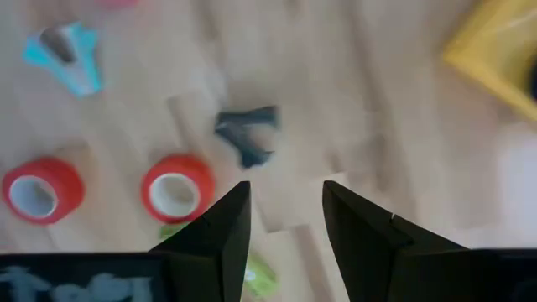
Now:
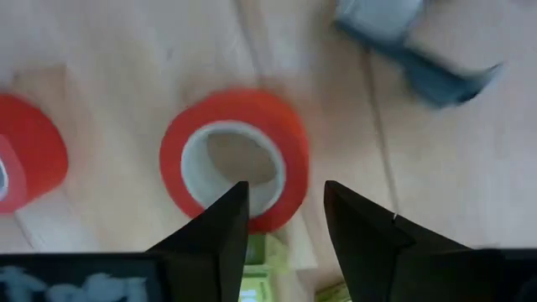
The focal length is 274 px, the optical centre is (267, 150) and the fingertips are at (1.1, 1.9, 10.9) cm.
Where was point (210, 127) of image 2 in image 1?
[164, 175]
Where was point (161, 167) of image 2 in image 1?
[141, 195]
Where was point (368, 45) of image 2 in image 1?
[228, 139]
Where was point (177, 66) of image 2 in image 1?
[146, 144]
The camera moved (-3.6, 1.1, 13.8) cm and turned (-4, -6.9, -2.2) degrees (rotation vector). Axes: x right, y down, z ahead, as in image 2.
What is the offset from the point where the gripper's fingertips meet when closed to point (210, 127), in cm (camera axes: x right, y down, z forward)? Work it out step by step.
Match in image 1: (164, 175)
Lens distortion: small
With the camera's turn undone = (164, 175) rotated by (4, 6.9, 2.2) degrees = (200, 152)
Disparity in y = 152 - 127 = 25 px
Pixels from centre = 152 - 150 = 2 px
Depth = (focal length × move down - pixels from centre × move ahead) / disparity = (274 × 1.1 - 2 × 13.8) / 25 = (301.4 - 27.6) / 25 = 273.8 / 25 = 11.0 cm
Right of the camera = (x - centre x) × depth / focal length = (210 - 267) × 11.0 / 274 = -2.3 cm
Down from the camera = (y - centre y) × depth / focal length = (127 - 150) × 11.0 / 274 = -0.9 cm
Offset = (right, down, depth) - fingertips = (-2.3, -0.9, 11.0) - (1.1, 1.9, 10.9) = (-3.4, -2.8, 0.1) cm
Is that point where the fingertips would close? no
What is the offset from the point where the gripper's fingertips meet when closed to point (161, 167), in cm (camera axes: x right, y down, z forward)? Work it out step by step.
Match in image 1: (141, 195)
Lens distortion: small, but the parallax is too slight for a reliable depth
Estimated depth ≈ 12.0 cm
Right of the camera = (x - centre x) × depth / focal length = (161 - 267) × 12.0 / 274 = -4.6 cm
Down from the camera = (y - centre y) × depth / focal length = (167 - 150) × 12.0 / 274 = 0.7 cm
Offset = (right, down, depth) - fingertips = (-4.6, 0.7, 12.0) - (1.1, 1.9, 10.9) = (-5.7, -1.2, 1.1) cm
Is that point where the fingertips would close? no
